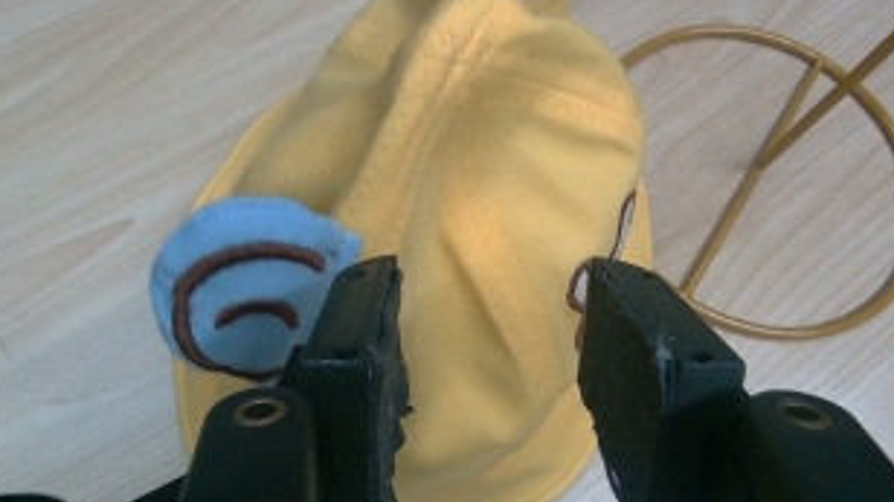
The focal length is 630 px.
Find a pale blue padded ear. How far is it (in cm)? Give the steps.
Location: (248, 262)
Endpoints: (191, 361), (291, 201)
Size in pixels = sqrt((291 - 191)^2 + (361 - 201)^2) = 189 px
True size: about 3.9 cm
Distance = focal length * true size / size in pixels = 630 * 3.9 / 189 = 13.0 cm
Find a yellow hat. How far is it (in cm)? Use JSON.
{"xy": [454, 137], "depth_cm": 14.7}
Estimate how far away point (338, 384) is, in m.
0.076
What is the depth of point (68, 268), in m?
0.246
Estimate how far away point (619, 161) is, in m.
0.169
